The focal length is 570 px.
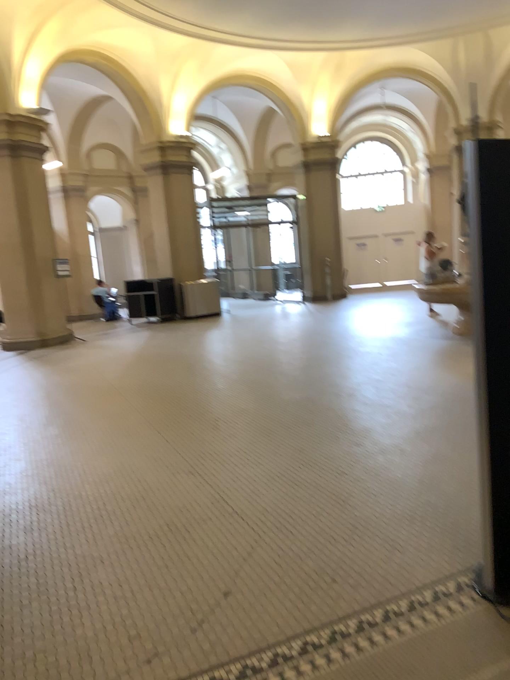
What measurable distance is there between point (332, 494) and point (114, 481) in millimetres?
1536

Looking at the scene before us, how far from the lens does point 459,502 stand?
127 inches

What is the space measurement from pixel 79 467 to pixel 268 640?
250cm

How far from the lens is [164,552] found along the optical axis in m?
2.91

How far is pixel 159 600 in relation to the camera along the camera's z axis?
8.20 ft

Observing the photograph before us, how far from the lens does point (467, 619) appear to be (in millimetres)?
2213

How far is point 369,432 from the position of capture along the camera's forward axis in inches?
178

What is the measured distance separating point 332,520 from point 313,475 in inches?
26.3

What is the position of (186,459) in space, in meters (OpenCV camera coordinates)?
(-0.53, 0.91, 4.26)

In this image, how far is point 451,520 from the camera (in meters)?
3.00

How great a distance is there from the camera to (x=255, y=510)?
332 centimetres

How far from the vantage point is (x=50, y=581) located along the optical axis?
2.72 metres

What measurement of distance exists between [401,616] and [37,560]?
1844mm

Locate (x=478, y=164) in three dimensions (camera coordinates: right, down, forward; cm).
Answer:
(82, -64, 209)

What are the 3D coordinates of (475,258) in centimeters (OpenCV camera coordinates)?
(82, -30, 212)

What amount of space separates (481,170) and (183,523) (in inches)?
93.4

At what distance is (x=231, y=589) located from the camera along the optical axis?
8.30 feet
